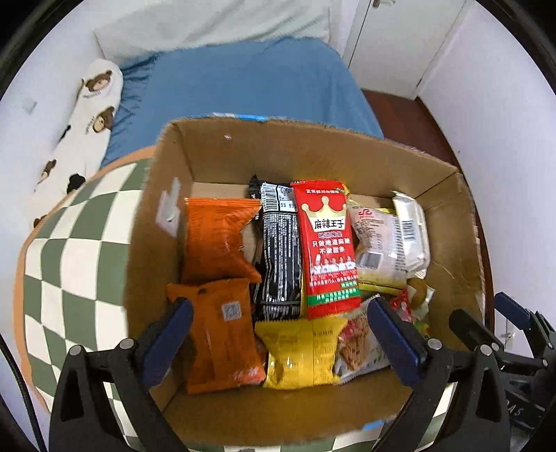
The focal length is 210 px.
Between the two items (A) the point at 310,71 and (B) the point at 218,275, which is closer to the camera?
(B) the point at 218,275

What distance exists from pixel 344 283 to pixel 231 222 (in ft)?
0.404

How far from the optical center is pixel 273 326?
18.9cm

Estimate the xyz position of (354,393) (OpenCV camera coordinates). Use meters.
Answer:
(0.076, 0.160, 0.162)

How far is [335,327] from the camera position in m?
0.177

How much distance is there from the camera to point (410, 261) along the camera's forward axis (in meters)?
0.220

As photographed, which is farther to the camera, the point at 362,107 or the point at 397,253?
the point at 362,107

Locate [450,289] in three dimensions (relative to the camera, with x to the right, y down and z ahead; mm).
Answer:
(225, 72, 207)

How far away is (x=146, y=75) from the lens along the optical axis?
755 mm

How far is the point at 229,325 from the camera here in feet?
0.560

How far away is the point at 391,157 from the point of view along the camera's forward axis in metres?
0.195

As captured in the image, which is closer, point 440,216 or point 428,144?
point 440,216

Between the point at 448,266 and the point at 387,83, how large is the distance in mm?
1985

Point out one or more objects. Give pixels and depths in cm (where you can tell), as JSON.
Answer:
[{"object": "open cardboard box", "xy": [313, 153], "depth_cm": 19.7}, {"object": "bear-print pillow", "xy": [94, 104]}, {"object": "blue bed", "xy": [243, 80], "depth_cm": 75.7}]

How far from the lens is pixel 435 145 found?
137.8cm

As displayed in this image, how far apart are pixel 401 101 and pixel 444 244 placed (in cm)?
202.5

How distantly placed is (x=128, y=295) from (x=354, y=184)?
0.257m

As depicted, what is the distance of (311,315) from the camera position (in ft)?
0.622
